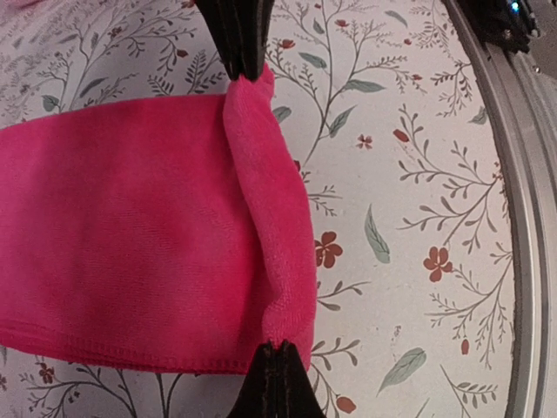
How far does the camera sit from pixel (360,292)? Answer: 5.4 in.
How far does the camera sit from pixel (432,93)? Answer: 7.2 in.
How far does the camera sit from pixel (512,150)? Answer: 6.6 in.
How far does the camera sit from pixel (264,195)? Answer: 5.2 in.
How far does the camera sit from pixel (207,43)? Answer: 8.0 in.
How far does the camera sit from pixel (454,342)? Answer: 4.9 in.
